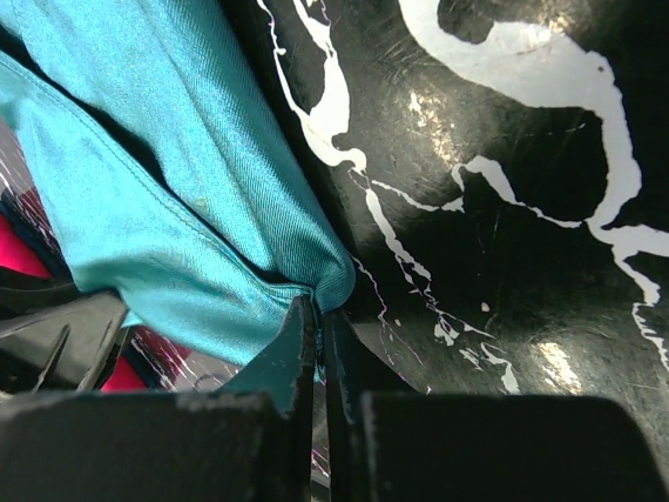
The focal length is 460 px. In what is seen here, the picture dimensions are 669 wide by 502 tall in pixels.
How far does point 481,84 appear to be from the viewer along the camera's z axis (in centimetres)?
7.5

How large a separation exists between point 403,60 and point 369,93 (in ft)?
0.035

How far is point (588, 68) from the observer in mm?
64

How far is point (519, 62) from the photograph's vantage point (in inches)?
2.74

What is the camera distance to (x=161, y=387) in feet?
1.671

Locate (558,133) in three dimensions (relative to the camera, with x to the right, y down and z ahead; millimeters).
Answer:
(35, -18, 72)

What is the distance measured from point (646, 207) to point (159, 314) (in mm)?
203

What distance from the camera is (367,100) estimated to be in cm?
9.2

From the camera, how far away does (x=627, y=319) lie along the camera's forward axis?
82mm

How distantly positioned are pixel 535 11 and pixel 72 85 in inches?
6.29

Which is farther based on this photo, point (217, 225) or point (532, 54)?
point (217, 225)

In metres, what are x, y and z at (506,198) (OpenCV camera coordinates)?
(0.032, -0.010, 0.085)

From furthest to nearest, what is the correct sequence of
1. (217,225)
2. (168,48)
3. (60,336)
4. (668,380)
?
(60,336), (217,225), (168,48), (668,380)

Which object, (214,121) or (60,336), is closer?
(214,121)

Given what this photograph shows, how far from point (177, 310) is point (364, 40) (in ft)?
0.515

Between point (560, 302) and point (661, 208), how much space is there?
0.028 m

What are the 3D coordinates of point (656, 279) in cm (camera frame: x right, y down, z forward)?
(5.2, 0.5, 7.5)

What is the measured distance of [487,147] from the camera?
81 millimetres

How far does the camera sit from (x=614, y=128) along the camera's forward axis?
6.6 cm

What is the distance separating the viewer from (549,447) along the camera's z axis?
3.2 cm

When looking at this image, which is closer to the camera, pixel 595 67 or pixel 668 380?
pixel 595 67

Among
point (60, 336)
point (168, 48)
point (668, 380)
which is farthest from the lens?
point (60, 336)

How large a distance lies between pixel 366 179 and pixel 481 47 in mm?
40
